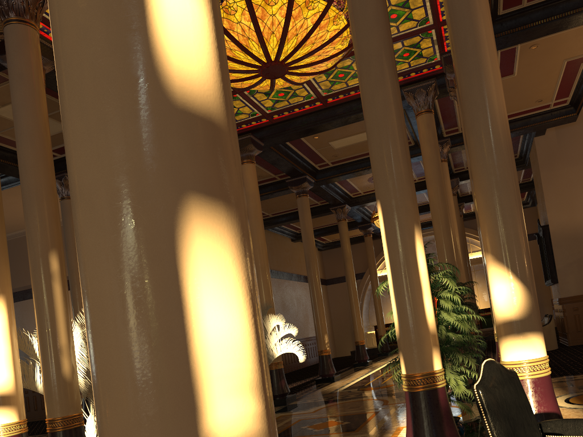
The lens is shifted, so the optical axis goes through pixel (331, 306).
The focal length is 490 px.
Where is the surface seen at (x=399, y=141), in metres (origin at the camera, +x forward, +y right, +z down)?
(4.22, 0.57, -1.41)

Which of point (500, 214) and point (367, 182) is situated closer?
point (500, 214)

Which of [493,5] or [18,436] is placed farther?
[493,5]

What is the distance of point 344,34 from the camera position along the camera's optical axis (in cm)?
764

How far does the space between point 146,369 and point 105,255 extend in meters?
0.22

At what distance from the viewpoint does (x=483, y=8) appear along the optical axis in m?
4.02

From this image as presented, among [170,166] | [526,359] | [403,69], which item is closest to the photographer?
[170,166]

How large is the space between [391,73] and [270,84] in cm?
470

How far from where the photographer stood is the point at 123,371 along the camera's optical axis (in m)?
0.87

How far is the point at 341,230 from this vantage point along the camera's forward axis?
18.0 meters

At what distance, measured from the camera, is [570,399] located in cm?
656

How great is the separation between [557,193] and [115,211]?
14.7 metres

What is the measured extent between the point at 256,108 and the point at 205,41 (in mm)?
9866

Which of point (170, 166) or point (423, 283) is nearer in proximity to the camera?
point (170, 166)

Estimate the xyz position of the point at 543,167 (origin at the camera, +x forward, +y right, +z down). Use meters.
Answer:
(13.78, 5.88, -3.87)

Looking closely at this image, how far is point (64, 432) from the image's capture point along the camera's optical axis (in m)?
5.29

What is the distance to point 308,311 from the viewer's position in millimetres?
24117

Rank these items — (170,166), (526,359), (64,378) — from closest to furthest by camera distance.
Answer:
(170,166), (526,359), (64,378)

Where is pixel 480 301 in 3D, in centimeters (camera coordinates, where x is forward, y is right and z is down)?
(2489, 756, -27)

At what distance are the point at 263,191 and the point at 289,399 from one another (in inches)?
292

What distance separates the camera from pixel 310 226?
1413 cm

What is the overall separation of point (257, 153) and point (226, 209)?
10.8 m

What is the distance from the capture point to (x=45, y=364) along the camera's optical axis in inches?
210
